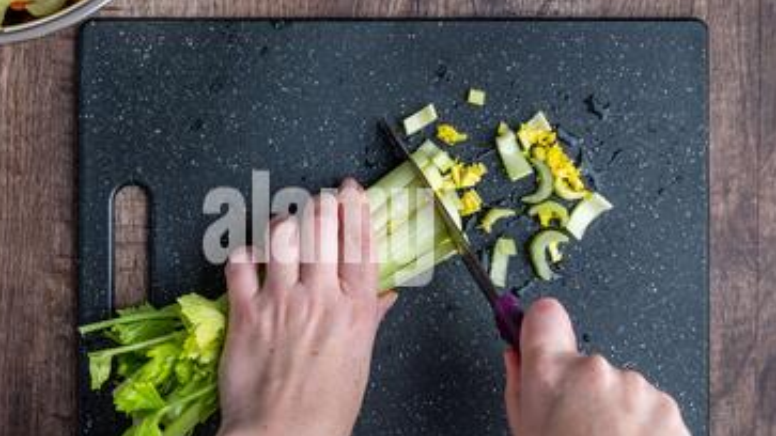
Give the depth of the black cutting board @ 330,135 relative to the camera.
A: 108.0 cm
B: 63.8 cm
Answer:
A
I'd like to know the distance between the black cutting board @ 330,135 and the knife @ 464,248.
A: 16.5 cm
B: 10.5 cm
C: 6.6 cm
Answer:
B
